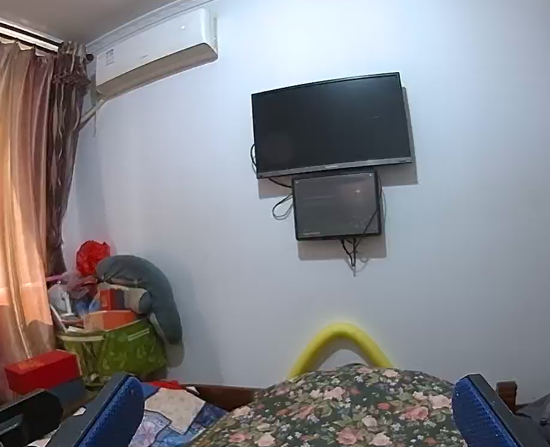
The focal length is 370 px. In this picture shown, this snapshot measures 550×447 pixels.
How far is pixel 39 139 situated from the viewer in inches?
77.44

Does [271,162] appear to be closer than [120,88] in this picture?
Yes

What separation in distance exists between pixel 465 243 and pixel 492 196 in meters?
0.258

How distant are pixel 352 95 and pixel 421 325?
3.692 ft

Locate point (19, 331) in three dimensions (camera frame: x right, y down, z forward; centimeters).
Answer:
(-135.3, 50.5, 155.0)

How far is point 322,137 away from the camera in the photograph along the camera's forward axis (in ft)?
5.516

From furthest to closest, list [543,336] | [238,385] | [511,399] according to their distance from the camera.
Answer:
[238,385] > [543,336] > [511,399]

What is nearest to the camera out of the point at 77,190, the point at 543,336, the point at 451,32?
the point at 543,336

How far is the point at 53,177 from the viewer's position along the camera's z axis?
205.8cm

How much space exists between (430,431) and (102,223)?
2.187 m

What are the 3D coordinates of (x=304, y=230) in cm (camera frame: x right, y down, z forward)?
(13.3, 3.1, 170.1)

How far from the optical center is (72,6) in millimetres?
1795

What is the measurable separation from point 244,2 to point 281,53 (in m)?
0.468

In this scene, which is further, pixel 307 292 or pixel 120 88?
pixel 120 88

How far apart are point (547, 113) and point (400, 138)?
792mm

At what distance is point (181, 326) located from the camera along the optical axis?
6.300 feet

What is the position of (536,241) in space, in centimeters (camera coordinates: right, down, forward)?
(120.6, 4.1, 141.5)

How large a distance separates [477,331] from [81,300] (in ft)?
6.861

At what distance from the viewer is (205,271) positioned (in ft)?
6.434

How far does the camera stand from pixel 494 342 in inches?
57.90

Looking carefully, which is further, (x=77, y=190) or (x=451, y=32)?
(x=77, y=190)

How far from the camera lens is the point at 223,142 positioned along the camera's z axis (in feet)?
6.374

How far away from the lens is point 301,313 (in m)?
1.785
